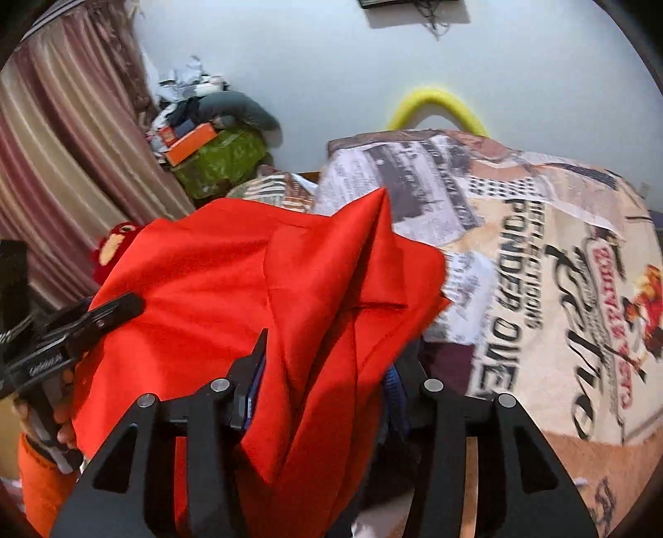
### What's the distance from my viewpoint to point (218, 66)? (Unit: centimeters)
102.3 centimeters.

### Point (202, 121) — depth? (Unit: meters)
1.024 meters.

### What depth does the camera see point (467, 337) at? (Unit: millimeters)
251 millimeters.

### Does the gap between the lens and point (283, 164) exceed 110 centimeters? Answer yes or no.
Yes.

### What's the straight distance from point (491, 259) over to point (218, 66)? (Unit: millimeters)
1625 millimeters.

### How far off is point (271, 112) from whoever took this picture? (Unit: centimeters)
122.6 centimeters.

